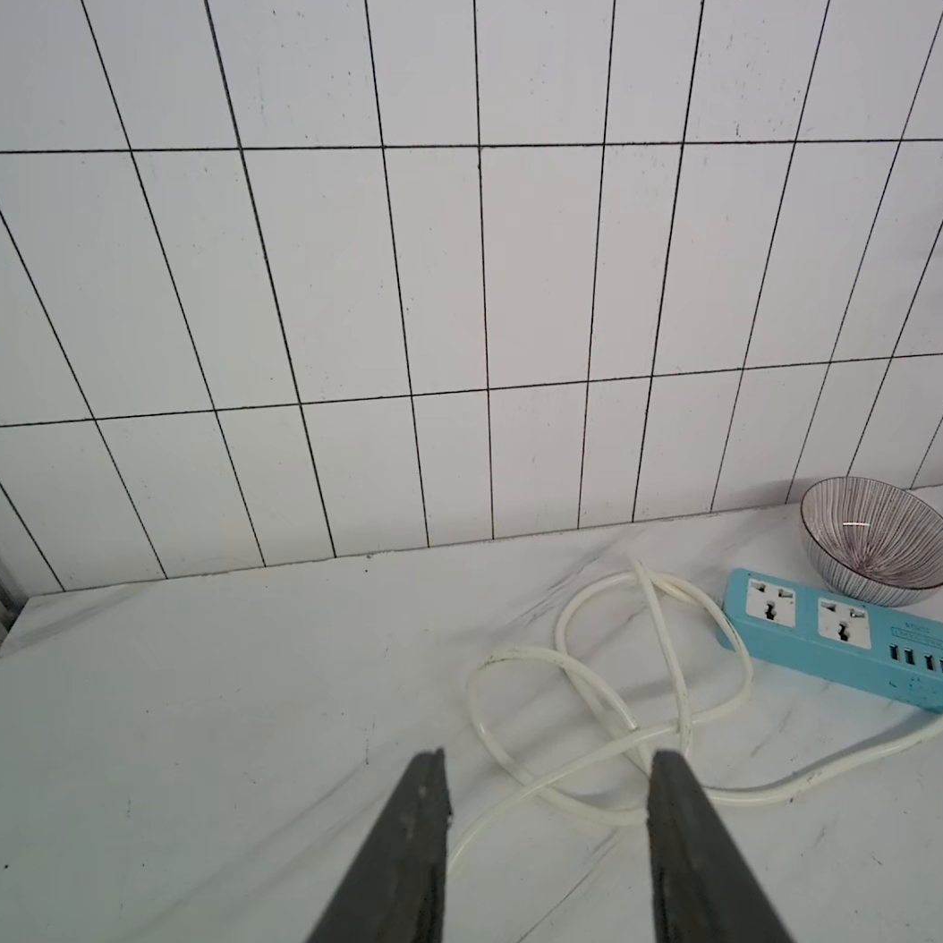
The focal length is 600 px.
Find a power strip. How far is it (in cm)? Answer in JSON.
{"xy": [860, 645], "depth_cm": 40.4}
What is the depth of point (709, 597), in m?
0.437
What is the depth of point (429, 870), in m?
0.080
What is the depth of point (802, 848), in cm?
33.9
